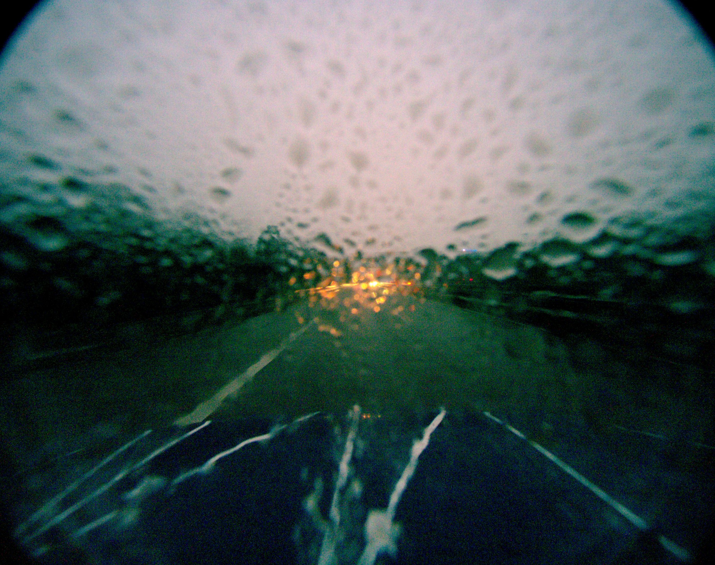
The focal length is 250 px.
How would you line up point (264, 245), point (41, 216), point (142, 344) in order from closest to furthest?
point (142, 344) → point (41, 216) → point (264, 245)

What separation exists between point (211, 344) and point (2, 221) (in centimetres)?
3634

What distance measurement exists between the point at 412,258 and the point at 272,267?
28.9 metres

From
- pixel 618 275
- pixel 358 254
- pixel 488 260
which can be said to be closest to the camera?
pixel 618 275

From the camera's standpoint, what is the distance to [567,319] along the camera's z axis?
8.99m

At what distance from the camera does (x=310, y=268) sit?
172 ft

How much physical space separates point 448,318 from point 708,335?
665 cm

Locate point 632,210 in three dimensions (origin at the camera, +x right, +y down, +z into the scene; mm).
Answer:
(56682, -15366, 51989)

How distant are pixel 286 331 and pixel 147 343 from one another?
14.7 ft

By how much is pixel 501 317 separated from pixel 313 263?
44.8 m

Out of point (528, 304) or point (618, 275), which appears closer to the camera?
point (528, 304)

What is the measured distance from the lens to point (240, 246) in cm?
3654

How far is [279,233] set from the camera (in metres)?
77.7

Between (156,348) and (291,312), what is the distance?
7632mm

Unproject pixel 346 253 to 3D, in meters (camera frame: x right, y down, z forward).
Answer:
(-2.44, -6.41, 50.83)

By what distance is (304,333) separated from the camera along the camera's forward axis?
28.3ft

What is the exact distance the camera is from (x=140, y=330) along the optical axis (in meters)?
8.53

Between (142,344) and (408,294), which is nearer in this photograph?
(142,344)

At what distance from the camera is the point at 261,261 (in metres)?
49.2

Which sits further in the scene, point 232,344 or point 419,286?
point 419,286

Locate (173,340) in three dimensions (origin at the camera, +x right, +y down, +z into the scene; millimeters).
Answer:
(-6605, 1979, 8942)

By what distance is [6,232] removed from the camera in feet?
79.0

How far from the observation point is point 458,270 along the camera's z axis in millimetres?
55919
